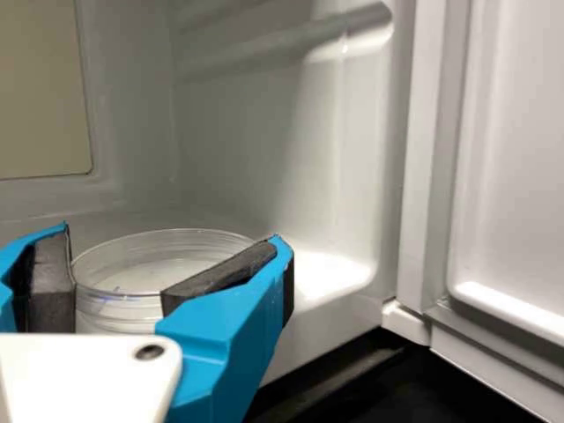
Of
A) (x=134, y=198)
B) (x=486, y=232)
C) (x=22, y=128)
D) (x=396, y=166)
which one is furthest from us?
(x=134, y=198)

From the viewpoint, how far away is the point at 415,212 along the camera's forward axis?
20.3 centimetres

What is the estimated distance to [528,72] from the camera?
0.488ft

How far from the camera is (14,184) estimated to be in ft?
1.082

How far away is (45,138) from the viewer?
33.5 cm

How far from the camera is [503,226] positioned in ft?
0.546

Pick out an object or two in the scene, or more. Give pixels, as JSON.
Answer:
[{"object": "petri dish", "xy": [150, 264]}]

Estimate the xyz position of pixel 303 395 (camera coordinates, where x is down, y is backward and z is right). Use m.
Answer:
(0.092, -0.196, 0.012)

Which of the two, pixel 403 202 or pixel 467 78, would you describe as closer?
pixel 467 78

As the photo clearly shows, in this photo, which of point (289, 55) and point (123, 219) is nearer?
point (289, 55)

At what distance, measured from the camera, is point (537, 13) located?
0.143 meters

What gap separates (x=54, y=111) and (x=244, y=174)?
0.173m

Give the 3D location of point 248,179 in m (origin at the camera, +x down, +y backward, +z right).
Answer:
(-0.023, -0.307, -0.023)

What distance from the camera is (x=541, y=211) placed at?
0.498ft

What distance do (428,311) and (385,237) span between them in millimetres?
43

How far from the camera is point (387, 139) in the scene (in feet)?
0.662

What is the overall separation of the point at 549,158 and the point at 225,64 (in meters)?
0.232

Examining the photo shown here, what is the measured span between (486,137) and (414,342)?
120mm
